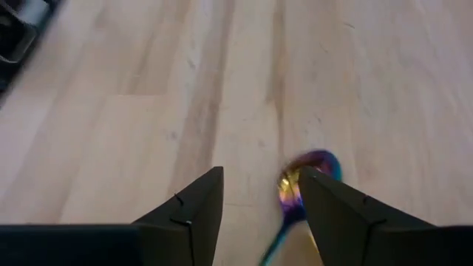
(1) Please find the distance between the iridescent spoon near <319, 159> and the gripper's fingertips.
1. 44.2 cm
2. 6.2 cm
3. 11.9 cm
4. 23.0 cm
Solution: 2
